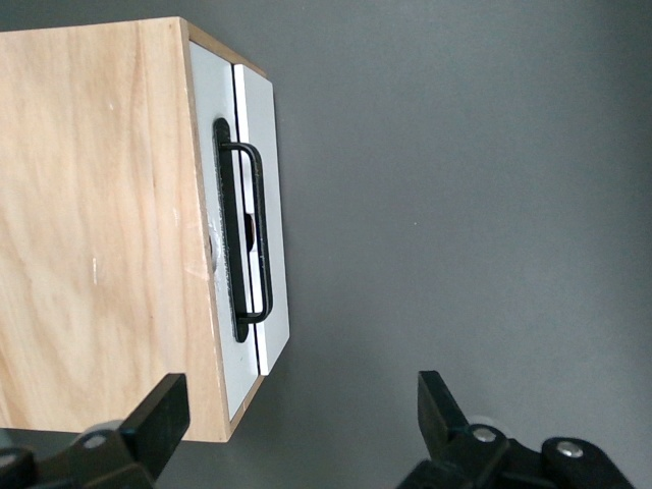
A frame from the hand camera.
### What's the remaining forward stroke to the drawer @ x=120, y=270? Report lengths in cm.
Roughly 16.4 centimetres.

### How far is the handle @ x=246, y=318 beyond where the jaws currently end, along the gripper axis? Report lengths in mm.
Roughly 206 millimetres.

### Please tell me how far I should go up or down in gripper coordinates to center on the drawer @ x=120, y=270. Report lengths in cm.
Up: 3.0 centimetres.

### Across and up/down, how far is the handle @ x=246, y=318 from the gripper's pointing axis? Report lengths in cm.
Left: 6.8 centimetres and down: 2.1 centimetres.

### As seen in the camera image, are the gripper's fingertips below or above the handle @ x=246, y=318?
Below.

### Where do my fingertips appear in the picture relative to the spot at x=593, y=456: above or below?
Above.

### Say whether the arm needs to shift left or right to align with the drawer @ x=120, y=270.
Left.

